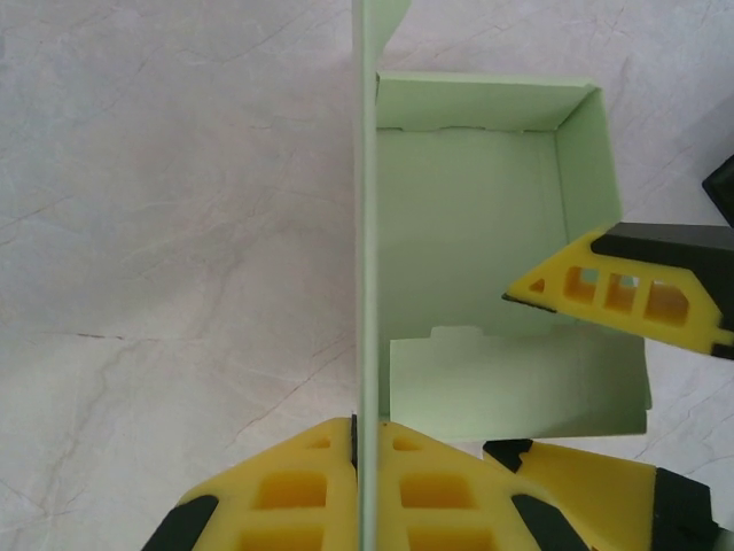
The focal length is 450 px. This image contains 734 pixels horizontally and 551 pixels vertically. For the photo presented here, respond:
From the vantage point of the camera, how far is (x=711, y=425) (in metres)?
0.26

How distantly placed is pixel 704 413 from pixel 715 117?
19.8cm

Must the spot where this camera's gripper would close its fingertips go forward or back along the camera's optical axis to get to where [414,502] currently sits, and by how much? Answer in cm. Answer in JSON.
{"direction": "back", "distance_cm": 2.1}

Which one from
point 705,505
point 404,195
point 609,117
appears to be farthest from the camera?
point 609,117

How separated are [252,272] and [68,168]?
9.2cm

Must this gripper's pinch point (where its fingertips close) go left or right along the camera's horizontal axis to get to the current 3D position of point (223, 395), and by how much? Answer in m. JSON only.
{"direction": "left", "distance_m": 0.060}

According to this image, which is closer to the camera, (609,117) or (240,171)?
(240,171)

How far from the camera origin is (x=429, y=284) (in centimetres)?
21.9

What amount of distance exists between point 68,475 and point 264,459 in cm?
15.1

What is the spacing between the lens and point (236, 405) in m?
0.20

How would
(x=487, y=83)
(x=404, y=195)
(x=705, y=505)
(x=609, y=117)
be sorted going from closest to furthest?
(x=705, y=505) → (x=487, y=83) → (x=404, y=195) → (x=609, y=117)

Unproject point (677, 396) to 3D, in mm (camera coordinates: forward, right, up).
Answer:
(254, 181, -68)

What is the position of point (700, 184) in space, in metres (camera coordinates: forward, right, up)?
(0.289, 0.220, 0.060)

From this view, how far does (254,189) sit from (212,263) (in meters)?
0.04

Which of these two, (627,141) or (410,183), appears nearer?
(410,183)

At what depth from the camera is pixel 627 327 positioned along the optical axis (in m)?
0.12

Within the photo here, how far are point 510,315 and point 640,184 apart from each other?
136mm

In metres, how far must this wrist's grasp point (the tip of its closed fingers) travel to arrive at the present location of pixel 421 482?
0.02

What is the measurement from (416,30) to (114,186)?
0.601 feet

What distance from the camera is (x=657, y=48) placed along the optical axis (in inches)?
11.91

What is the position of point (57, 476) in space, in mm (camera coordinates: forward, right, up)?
(174, -119, -78)

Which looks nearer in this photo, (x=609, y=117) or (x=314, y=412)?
(x=314, y=412)

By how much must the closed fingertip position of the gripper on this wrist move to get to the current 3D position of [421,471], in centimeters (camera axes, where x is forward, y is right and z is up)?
(-2.2, 0.9, 0.5)

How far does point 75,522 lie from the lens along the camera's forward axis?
0.17 metres

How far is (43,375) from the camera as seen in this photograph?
0.18m

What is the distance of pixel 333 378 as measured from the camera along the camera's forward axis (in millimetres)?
208

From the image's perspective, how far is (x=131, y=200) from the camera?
20.0cm
